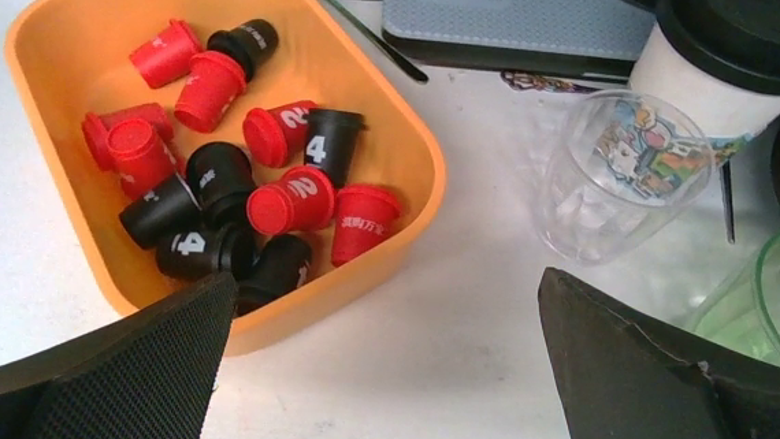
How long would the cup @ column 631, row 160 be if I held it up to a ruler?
9.3 cm.
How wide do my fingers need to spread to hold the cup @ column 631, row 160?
6.3 cm.
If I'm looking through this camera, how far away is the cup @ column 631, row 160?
30.6 cm.
